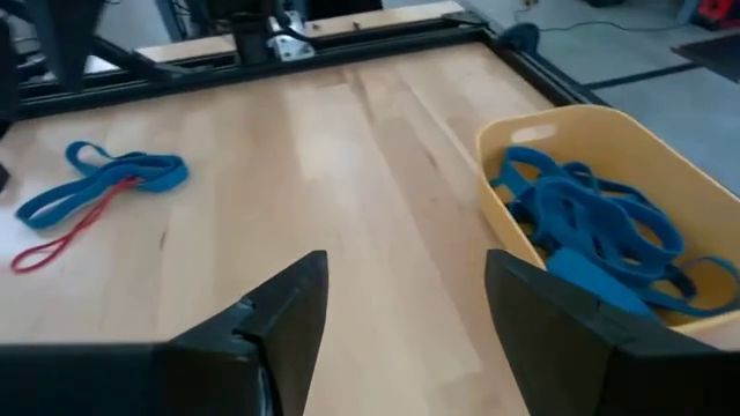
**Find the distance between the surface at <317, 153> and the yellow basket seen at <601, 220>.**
295 millimeters

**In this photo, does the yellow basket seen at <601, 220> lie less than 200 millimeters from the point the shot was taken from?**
no

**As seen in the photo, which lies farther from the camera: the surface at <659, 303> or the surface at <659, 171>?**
the surface at <659, 171>

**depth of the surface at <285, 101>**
527 millimeters

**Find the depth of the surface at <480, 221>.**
358 millimeters

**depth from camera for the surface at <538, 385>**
80 millimeters

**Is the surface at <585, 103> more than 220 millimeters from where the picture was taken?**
yes

